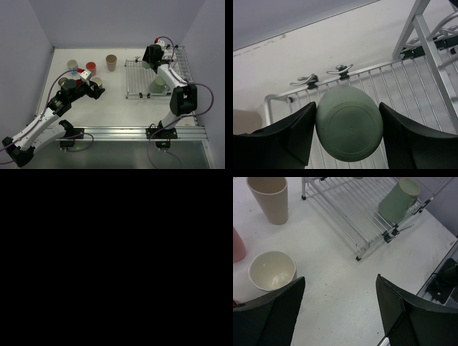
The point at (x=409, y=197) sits 406mm from the camera.
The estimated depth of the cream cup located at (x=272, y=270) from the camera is 317mm.
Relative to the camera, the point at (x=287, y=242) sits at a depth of 409mm.
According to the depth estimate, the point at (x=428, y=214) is 641mm from the camera.
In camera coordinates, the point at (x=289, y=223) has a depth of 436mm.
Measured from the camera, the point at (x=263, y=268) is 276mm away.
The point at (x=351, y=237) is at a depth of 470mm.
